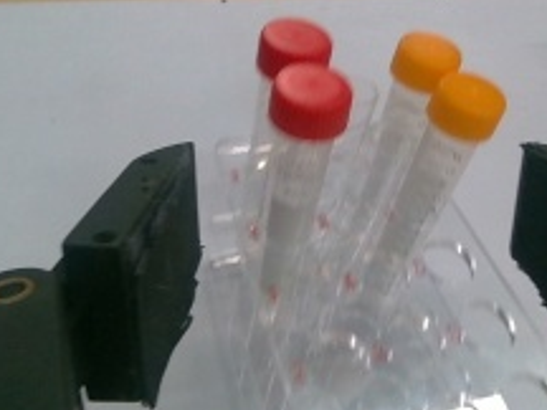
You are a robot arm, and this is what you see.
### Estimate the camera's range to pixel (16, 317). No need to be exact. Don't use digits.
Sixty-four millimetres

### which one is more distant pixel (198, 373) or pixel (444, 178)
Pixel (198, 373)

### Depth of pixel (1, 249) from the viewer? No need to be exact. Don't use digits.
Two hundred forty-six millimetres

### How far is pixel (198, 373) from pixel (444, 178)? No need to be exact. Don't use digits.
One hundred twenty-one millimetres

### Which object, pixel (46, 312) or pixel (391, 39), has more distance to the camera?
Pixel (391, 39)

